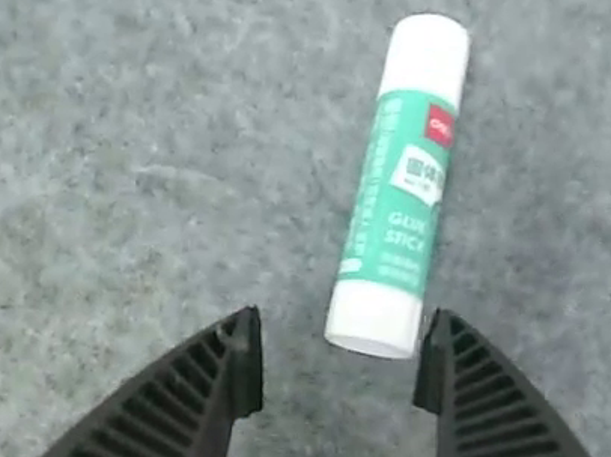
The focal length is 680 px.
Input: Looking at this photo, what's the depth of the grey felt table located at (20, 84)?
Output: It's 170 mm away.
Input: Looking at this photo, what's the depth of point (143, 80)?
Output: It's 178 mm away.
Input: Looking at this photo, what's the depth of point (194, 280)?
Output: It's 165 mm away.
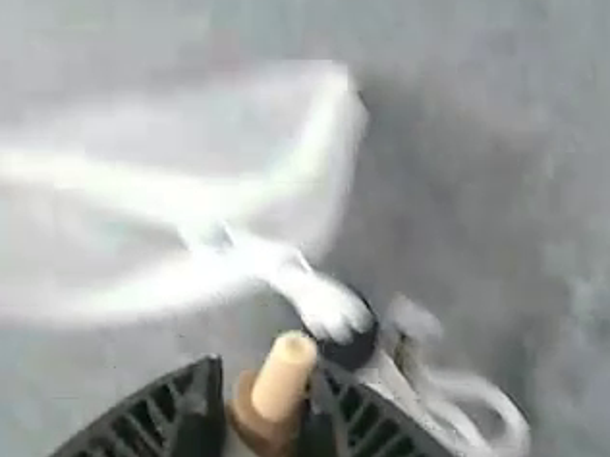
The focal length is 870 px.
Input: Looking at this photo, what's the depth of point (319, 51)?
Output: It's 424 mm away.
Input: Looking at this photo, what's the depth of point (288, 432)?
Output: It's 128 mm away.
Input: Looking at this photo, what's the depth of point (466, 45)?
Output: It's 393 mm away.
